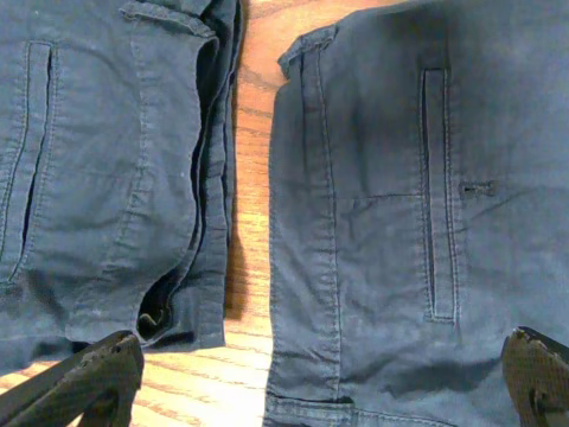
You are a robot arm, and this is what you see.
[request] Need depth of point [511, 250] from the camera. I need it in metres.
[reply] 0.211 m
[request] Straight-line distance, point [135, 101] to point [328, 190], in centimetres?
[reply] 12.1 cm
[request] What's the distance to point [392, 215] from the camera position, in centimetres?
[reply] 22.5 cm
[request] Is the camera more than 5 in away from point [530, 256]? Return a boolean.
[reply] True
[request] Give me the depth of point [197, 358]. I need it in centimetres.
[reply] 23.4 cm
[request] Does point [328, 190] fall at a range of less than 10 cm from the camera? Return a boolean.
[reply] False
